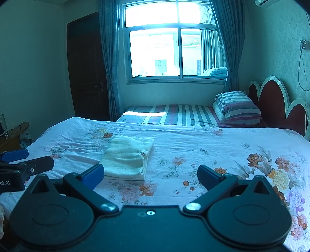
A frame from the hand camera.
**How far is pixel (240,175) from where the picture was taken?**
0.46m

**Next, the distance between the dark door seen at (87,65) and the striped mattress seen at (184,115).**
1.92m

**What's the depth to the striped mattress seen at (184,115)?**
1.88m

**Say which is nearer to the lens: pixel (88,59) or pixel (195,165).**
pixel (195,165)

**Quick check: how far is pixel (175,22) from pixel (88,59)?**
1.61m

